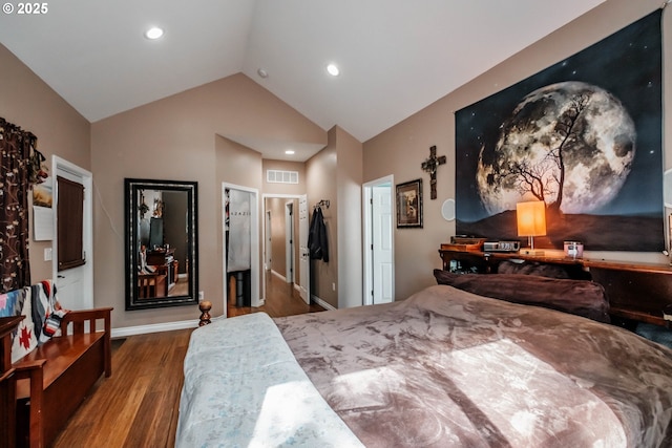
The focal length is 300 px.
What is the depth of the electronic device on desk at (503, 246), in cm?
222.5
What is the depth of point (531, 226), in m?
1.976
